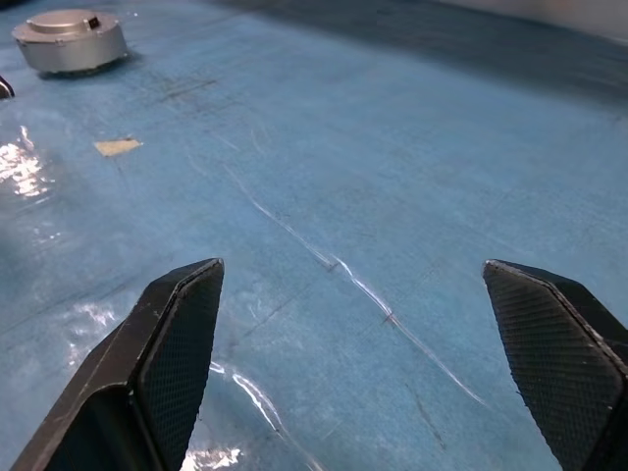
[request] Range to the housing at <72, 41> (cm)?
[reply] 33.7
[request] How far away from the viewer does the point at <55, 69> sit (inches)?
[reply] 13.7
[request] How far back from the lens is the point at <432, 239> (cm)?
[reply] 19.4
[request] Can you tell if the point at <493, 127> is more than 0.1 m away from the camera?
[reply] Yes
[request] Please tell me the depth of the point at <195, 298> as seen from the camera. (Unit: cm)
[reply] 8.2
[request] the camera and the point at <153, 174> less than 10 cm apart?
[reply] No
